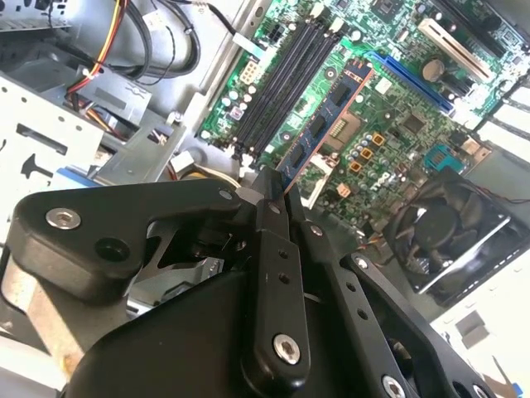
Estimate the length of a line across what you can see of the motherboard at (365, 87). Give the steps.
Real size ≈ 24.9 cm
Edge pixels: (260, 26), (484, 157)
Size in pixels = √((484 - 260)² + (157 - 26)²) = 259 px
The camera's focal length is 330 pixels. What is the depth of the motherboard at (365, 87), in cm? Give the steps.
Depth = focal length × real size / size in pixels = 330 × 24.9 / 259 = 31.7 cm
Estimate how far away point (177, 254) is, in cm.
10.4
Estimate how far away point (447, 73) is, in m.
0.312
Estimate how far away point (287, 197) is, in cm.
13.4
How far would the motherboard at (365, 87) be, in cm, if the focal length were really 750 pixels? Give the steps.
Depth = focal length × real size / size in pixels = 750 × 24.9 / 259 = 72.1 cm
